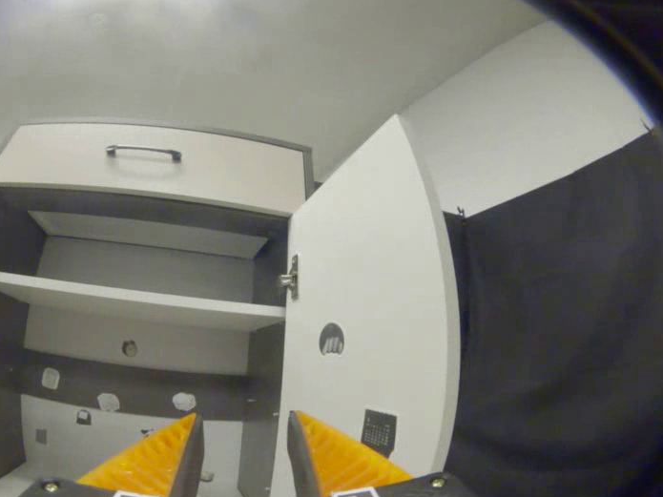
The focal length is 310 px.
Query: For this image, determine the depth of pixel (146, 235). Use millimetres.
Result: 490 mm
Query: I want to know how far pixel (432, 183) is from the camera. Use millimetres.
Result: 219 mm
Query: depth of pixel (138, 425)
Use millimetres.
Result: 417 mm
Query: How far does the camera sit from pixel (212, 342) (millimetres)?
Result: 567 mm
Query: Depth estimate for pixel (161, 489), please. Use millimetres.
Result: 55 mm
